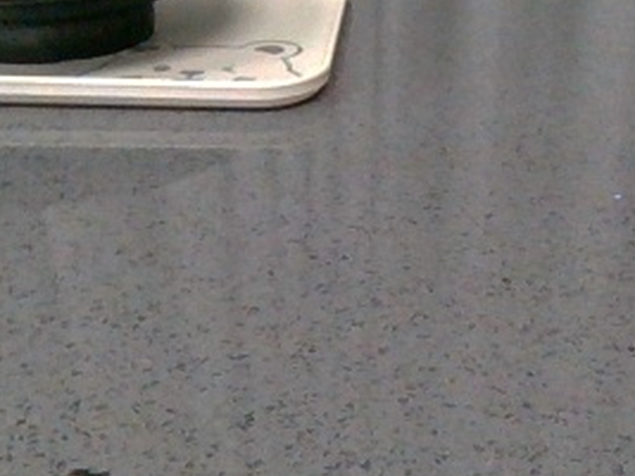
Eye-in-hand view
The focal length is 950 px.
Of pixel (524, 53) and pixel (317, 448), the one farther from the camera is pixel (524, 53).
Of the two, pixel (398, 8) and pixel (86, 146), the one nearest the camera is pixel (86, 146).
In camera coordinates, pixel (53, 146) has a depth of 41.6 cm.
The vector from pixel (617, 427) to pixel (124, 115) has a length of 28.6 cm.
Seen from the camera, pixel (124, 115) lies at a depth of 44.6 cm.
Pixel (617, 427) sits 23.6 cm from the camera.
Pixel (86, 146) lies at a distance from pixel (53, 146) of about 1.4 cm.
A string stretched from pixel (524, 53) to pixel (398, 8) would measure 11.6 cm.
